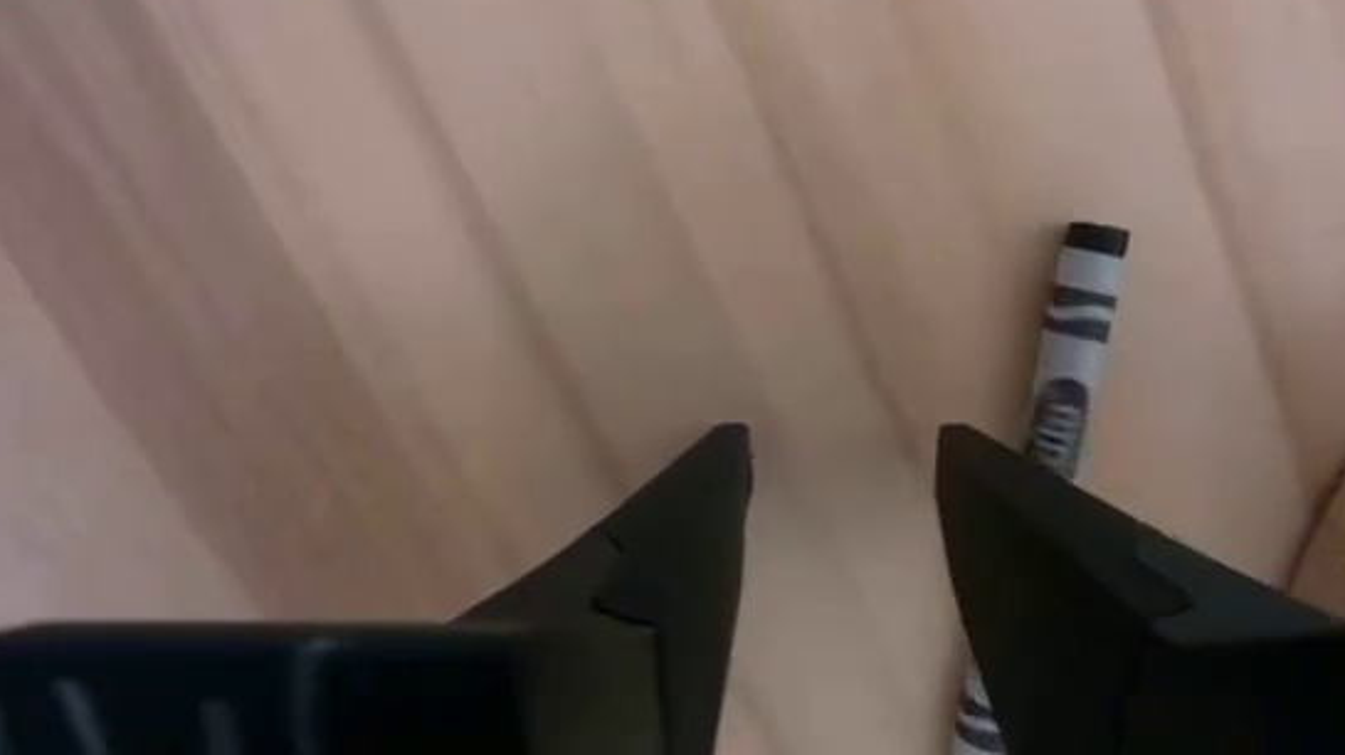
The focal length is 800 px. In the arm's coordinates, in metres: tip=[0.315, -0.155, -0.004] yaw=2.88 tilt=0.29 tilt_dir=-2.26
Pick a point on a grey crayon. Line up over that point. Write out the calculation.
Grey crayon: pixel (1064, 371)
Spot straight below the gripper: (848, 446)
Error right in the picture ~ 0.030 m
Error up in the picture ~ 0.011 m
Picture right, in the arm's axes = (cos(yaw), sin(yaw)) = (cos(2.88), sin(2.88)) = (-0.966, 0.259)
Picture up, in the arm's axes = (-sin(yaw), cos(yaw)) = (-0.259, -0.966)
Move = error right * picture right + error up * picture up = 0.030 * (-0.966, 0.259) + 0.011 * (-0.259, -0.966) = (-0.032, -0.003) m
Goal = tip + move = (0.315, -0.155) + (-0.032, -0.003) = (0.283, -0.158) m
Length of the move = sqrt((-0.032)**2 + (-0.003)**2) = 0.032 m
Already lined up (within 0.02 m)? 0.032 >= 0.02, so no
